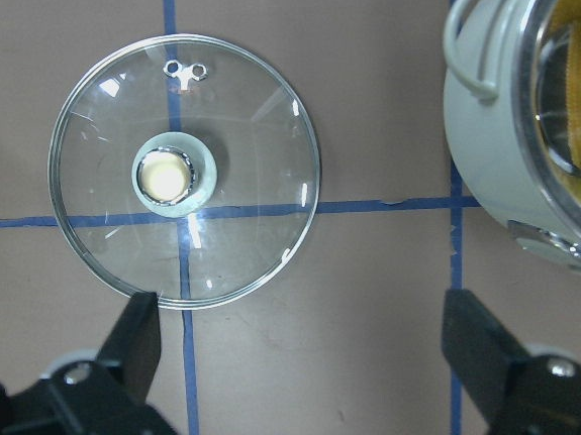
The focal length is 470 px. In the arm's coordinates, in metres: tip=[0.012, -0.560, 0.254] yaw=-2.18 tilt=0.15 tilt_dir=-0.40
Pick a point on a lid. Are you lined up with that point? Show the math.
Lid: at (237, 202)
Spot straight below the gripper: (295, 217)
Error right in the picture ≈ -0.050 m
Error up in the picture ≈ 0.014 m
Picture right, in the arm's axes = (cos(yaw), sin(yaw)) = (cos(-2.18), sin(-2.18)) = (-0.572, -0.820)
Picture up, in the arm's axes = (-sin(yaw), cos(yaw)) = (0.820, -0.572)
Move = error right · picture right + error up · picture up = -0.050 · (-0.572, -0.820) + 0.014 · (0.820, -0.572) = (0.040, 0.033) m
Goal = tip + move = (0.012, -0.560) + (0.040, 0.033) = (0.052, -0.527) m
Length of the move = √(0.040² + 0.033²) = 0.052 m
Lined up (within 0.02 m)? 0.052 ≥ 0.02, so no
